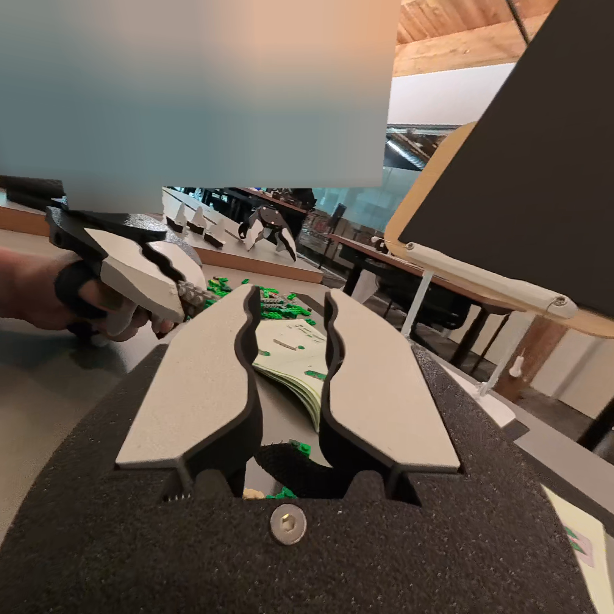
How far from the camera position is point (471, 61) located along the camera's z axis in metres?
3.857

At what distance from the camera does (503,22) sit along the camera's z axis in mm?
3614

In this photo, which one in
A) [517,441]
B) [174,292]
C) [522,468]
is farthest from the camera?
[517,441]

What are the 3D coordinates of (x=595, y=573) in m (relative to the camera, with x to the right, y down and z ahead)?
(0.202, 0.188, 0.222)

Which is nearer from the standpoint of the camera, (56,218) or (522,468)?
(522,468)

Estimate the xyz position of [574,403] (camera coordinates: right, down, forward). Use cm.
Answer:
(252.6, 91.7, 301.6)

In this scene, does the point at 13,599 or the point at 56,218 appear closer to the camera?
the point at 13,599

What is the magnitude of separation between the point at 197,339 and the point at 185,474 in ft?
0.135

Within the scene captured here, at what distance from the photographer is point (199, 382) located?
78 millimetres

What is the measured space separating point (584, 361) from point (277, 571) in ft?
12.924

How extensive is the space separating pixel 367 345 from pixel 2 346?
10.70 inches

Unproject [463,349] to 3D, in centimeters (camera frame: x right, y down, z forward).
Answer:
(94.6, 26.2, 191.4)

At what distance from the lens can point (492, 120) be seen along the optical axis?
469mm

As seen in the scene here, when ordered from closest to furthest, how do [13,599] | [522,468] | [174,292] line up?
[13,599]
[522,468]
[174,292]

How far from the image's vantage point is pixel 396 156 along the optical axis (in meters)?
4.932

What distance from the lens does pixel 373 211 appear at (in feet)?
16.686

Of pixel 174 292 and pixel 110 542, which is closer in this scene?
pixel 110 542

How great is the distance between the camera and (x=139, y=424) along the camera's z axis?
0.218ft

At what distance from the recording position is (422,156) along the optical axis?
4772mm

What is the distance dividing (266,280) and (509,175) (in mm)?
442

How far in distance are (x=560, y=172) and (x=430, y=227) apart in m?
0.153

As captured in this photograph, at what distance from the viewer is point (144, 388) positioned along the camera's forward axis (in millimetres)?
75

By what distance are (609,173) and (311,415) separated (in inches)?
16.56
